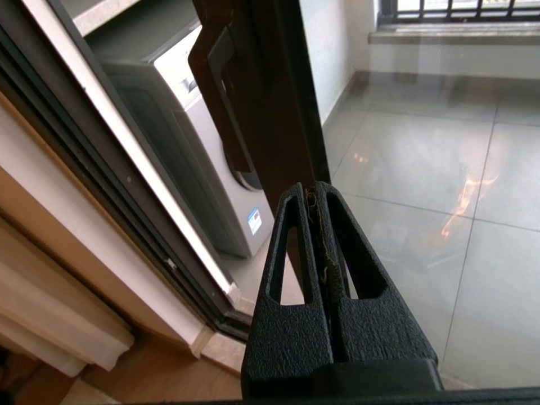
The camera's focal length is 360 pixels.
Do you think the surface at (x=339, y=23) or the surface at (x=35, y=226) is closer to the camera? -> The surface at (x=35, y=226) is closer to the camera.
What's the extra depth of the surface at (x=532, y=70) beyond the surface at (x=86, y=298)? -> By about 40.8 centimetres.
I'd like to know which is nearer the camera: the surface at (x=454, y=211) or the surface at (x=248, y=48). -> Closer: the surface at (x=248, y=48)
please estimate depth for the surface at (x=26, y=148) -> Approximately 69.3 centimetres.
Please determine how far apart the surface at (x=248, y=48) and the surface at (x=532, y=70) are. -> Approximately 179.5 centimetres.
